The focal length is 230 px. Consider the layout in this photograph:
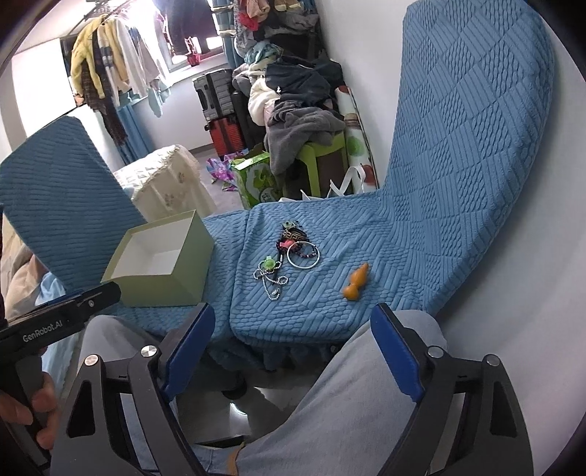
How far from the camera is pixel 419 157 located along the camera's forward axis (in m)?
0.34

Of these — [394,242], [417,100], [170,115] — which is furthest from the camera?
[170,115]

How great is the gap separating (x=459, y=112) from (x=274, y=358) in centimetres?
57.8

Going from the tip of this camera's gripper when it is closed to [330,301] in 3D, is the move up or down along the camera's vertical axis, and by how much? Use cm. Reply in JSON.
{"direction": "down", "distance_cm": 6.6}

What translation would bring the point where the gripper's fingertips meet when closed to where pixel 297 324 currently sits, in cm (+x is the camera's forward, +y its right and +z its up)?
(23.4, 1.1, -9.9)

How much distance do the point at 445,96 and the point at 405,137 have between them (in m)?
0.16

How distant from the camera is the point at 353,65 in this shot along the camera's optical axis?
74.7 cm

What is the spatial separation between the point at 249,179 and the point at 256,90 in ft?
2.32

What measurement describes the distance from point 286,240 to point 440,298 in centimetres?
32.4

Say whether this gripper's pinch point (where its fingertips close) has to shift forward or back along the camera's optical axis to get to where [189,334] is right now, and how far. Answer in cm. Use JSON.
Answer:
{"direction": "back", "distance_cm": 4.8}

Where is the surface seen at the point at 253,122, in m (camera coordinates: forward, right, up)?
(1.453, -0.265, 0.877)

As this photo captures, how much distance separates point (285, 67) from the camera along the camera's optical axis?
0.90 metres

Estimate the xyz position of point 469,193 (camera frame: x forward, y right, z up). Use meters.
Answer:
(0.213, 0.226, 0.064)

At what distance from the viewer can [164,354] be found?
6.7 centimetres

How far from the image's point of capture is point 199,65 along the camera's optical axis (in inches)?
59.97

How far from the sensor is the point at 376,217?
1.694 feet

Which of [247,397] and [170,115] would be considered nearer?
[247,397]

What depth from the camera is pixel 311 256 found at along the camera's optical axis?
46.1 cm

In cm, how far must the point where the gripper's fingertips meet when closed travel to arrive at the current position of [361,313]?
26.9

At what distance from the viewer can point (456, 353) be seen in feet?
1.00

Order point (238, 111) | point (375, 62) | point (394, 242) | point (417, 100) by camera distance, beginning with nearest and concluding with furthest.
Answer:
point (417, 100) < point (394, 242) < point (375, 62) < point (238, 111)

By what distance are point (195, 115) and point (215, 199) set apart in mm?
1323

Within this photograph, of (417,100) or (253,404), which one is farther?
(253,404)

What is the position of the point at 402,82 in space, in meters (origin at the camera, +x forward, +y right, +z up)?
(0.330, 0.228, 0.330)

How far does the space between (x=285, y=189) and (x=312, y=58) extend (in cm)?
93.6

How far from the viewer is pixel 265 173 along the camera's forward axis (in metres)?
1.04

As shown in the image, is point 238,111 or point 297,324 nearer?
point 297,324
